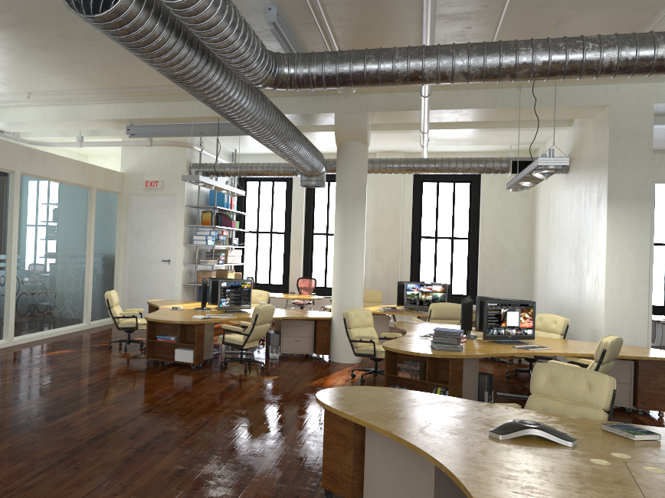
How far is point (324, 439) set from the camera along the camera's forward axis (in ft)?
17.2

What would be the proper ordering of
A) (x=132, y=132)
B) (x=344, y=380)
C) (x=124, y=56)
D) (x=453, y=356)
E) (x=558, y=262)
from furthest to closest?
(x=558, y=262)
(x=132, y=132)
(x=344, y=380)
(x=124, y=56)
(x=453, y=356)

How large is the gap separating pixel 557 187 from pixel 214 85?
33.1ft

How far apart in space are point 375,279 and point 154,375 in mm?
9459

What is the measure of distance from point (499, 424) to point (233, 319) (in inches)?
245

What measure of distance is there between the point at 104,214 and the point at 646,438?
1198 centimetres

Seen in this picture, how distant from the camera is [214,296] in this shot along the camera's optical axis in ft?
40.1

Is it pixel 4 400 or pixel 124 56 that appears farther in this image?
pixel 124 56

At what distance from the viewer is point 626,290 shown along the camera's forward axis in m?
10.9

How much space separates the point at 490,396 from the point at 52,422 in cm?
533

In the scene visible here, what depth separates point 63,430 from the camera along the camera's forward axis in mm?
6280

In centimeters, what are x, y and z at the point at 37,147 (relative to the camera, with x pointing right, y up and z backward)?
(-753, 264, -1641)

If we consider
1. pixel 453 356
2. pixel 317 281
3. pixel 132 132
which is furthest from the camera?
pixel 317 281

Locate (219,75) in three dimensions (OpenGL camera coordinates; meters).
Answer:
(-1.04, 1.64, -6.29)

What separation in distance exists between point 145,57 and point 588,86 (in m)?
7.82

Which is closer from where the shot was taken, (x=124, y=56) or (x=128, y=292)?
(x=124, y=56)

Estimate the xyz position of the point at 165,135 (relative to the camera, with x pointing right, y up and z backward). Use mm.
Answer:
(-3072, 2133, -12320)

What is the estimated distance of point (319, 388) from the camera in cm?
936

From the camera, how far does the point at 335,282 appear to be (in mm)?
11775

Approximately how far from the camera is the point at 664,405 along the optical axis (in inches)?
367

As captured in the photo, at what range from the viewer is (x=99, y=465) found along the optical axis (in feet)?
17.7

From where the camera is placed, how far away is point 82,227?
44.1ft

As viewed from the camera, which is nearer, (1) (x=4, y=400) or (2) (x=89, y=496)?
(2) (x=89, y=496)
